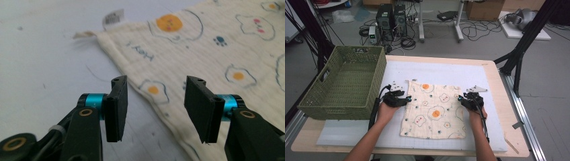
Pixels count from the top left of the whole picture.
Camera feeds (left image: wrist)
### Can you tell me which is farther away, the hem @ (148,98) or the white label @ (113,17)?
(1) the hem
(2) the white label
(2)

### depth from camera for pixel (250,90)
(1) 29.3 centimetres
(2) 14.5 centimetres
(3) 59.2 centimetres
(2)

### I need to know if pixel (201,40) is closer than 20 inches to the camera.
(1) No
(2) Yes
(2)

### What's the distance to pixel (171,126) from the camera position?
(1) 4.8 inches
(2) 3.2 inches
(1)

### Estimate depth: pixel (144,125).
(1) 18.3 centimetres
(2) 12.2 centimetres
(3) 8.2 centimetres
(2)

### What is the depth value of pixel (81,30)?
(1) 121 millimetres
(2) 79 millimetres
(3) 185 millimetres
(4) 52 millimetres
(3)

